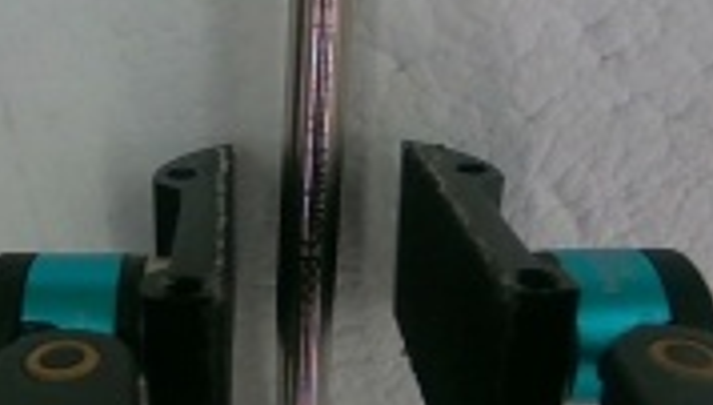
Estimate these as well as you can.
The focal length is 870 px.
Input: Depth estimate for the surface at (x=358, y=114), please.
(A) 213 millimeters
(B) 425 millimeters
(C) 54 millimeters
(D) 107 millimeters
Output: (D) 107 millimeters
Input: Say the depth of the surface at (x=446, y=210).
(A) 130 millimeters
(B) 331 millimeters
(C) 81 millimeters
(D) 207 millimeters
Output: (C) 81 millimeters
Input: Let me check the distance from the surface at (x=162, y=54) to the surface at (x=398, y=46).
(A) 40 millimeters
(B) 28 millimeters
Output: (B) 28 millimeters
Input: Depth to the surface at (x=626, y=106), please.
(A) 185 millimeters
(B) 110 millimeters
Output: (B) 110 millimeters
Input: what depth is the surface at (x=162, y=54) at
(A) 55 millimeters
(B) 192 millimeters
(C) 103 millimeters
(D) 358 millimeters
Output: (C) 103 millimeters
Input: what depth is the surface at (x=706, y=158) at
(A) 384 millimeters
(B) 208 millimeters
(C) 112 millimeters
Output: (C) 112 millimeters
